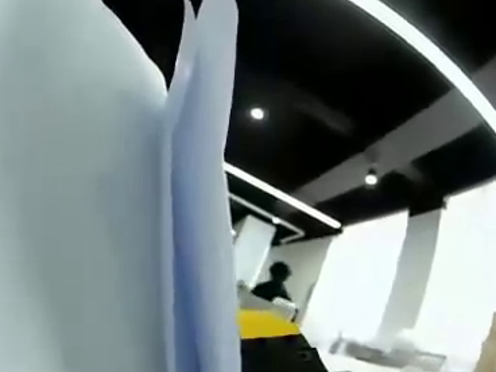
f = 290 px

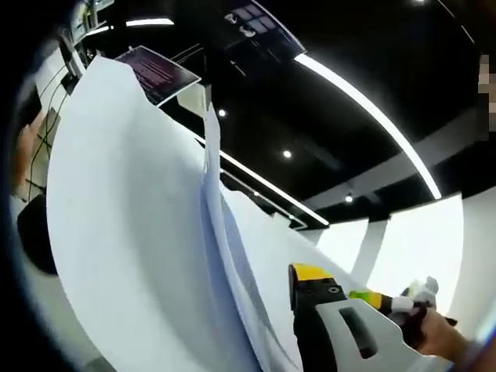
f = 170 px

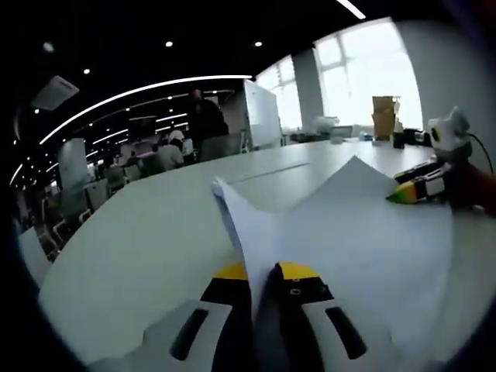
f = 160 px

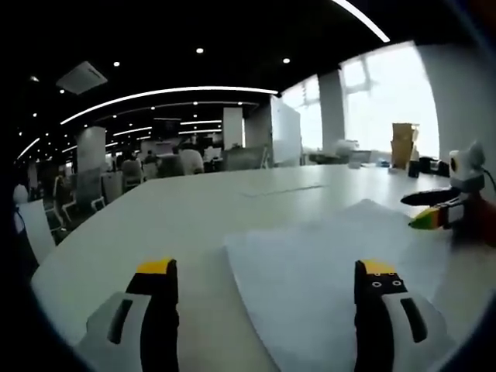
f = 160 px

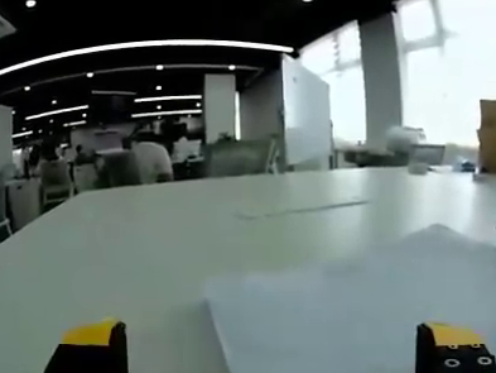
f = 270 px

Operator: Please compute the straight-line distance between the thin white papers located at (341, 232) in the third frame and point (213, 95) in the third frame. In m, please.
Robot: Approximately 6.23 m.
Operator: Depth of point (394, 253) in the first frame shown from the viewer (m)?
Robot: Approximately 3.40 m.
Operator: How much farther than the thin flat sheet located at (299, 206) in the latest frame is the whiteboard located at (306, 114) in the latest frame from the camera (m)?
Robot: Approximately 1.07 m.
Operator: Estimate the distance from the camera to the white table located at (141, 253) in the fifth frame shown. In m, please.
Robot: Approximately 0.29 m.
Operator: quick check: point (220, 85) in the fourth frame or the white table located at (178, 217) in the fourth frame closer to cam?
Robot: The white table located at (178, 217) in the fourth frame.
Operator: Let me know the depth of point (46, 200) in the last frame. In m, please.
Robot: Approximately 2.64 m.
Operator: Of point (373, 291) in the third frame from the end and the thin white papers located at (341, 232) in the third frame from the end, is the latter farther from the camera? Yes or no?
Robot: Yes.
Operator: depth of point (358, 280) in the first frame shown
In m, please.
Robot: Approximately 3.72 m.
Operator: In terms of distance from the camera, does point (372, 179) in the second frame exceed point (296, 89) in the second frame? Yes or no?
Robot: Yes.
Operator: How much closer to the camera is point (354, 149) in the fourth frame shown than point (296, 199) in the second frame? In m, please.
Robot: 2.42 m.
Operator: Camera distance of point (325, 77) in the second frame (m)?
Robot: Approximately 1.24 m.
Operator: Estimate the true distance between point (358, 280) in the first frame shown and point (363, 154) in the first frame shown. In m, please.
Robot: Approximately 1.82 m.
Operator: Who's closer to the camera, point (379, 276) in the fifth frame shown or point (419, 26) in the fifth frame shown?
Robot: Point (379, 276) in the fifth frame shown.
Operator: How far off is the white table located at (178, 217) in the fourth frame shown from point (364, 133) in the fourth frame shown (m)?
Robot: Approximately 2.85 m.
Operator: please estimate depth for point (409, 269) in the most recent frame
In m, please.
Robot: Approximately 0.21 m.
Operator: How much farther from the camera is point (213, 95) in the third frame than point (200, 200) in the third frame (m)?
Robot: Approximately 4.75 m.
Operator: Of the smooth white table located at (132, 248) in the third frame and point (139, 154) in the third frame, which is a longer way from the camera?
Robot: Point (139, 154) in the third frame.
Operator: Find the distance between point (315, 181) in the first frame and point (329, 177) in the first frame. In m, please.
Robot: Approximately 0.28 m.
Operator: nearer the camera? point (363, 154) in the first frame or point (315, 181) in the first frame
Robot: Point (363, 154) in the first frame.
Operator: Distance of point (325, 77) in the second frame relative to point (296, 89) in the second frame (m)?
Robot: Approximately 0.83 m.
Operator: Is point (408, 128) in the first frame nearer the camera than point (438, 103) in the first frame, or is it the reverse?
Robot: Point (438, 103) in the first frame.
